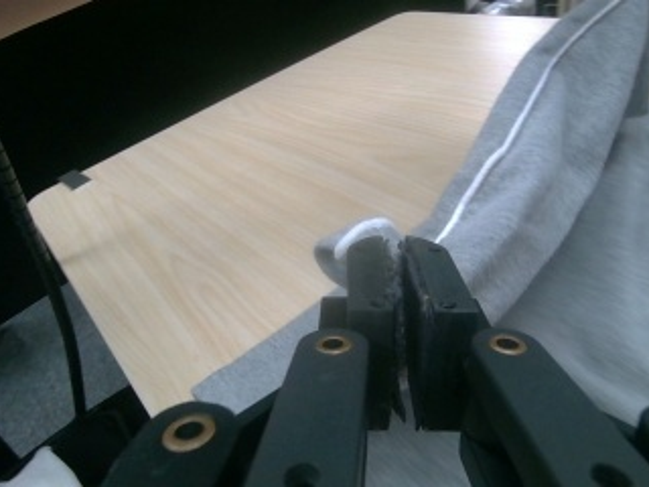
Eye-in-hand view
How far away does the spot at x=430, y=51 sit from the point where this was shot?
A. 102.8 centimeters B. 25.9 centimeters C. 204.7 centimeters D. 51.6 centimeters
-> D
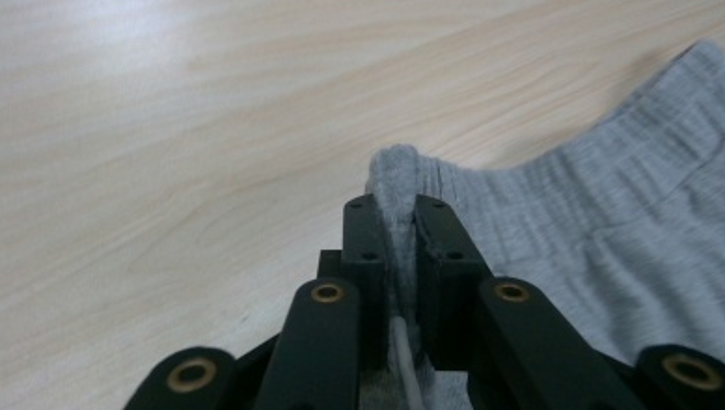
How far away does the spot at x=258, y=273 sit from the point where this was shot?
A. 23.9 centimeters B. 16.3 centimeters
-> B
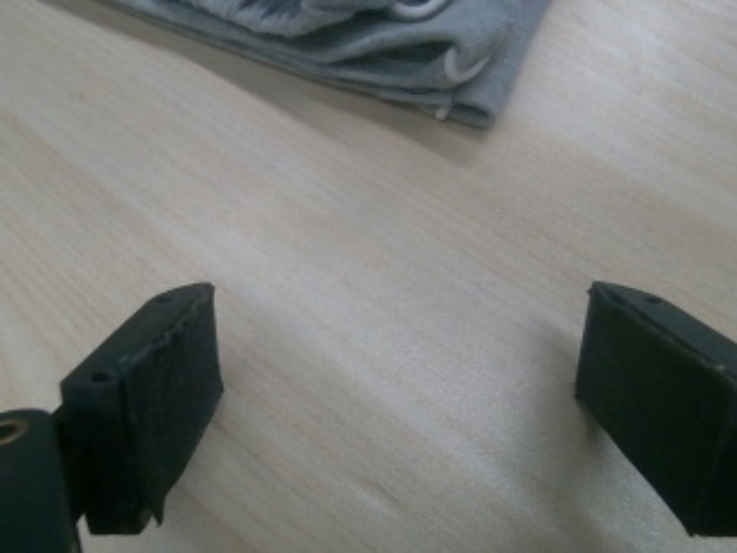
How far away does the spot at x=104, y=302 sit from the point where this was shot?
A. 11.2 centimeters B. 7.2 centimeters
-> A
